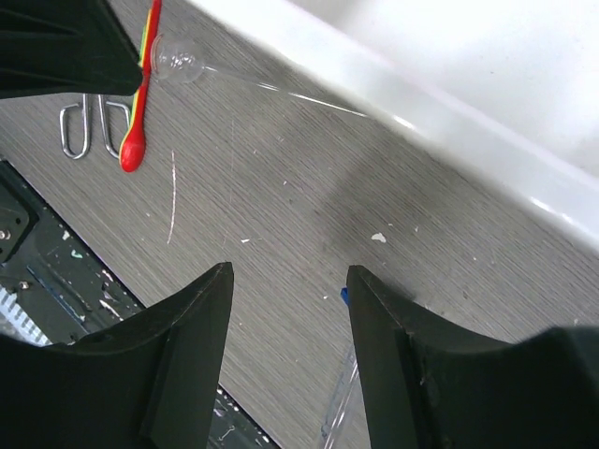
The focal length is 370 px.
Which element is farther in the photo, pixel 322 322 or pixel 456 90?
pixel 322 322

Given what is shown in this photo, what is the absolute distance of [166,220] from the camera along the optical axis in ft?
1.05

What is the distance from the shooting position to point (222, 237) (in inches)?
12.08

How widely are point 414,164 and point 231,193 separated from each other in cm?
14.3

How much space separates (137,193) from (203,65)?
12.3 centimetres

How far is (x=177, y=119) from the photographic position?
304 millimetres

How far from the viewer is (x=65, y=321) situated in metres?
0.36

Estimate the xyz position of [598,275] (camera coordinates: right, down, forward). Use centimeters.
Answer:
(20.1, 3.1, 24.0)

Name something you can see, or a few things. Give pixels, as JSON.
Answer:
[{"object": "small clear flask", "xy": [178, 61]}]

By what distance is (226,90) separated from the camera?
0.29 m

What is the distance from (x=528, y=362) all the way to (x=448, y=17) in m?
0.27

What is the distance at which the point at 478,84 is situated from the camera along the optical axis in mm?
239

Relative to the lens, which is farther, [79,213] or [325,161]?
[79,213]

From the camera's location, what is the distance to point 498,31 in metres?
0.23

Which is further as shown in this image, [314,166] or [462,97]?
[314,166]

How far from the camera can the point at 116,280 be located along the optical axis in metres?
0.34

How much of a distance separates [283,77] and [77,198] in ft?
0.73

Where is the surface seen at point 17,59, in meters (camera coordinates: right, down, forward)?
(-0.090, -0.055, 0.119)
